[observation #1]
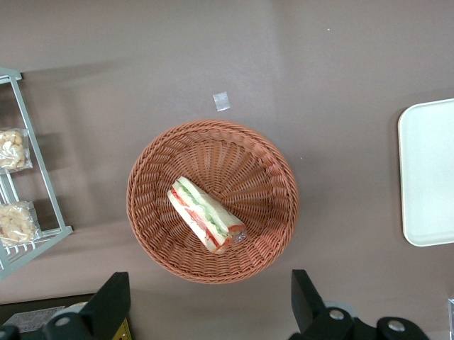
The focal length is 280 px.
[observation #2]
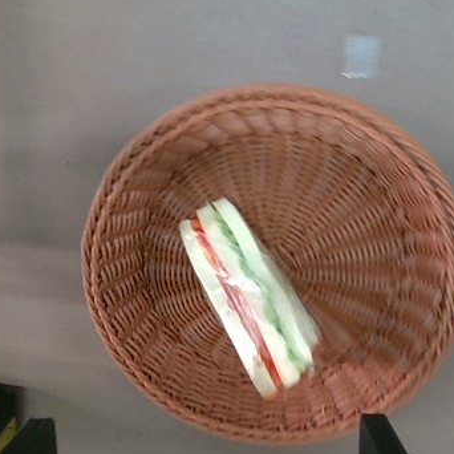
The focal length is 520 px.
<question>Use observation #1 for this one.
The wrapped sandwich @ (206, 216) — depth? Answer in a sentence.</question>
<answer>It's 431 millimeters away.</answer>
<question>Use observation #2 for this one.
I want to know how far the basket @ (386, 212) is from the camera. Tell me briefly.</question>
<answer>417 millimeters, roughly.</answer>
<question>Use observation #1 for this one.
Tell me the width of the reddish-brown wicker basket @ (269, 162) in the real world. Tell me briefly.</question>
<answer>Probably around 296 millimeters.</answer>
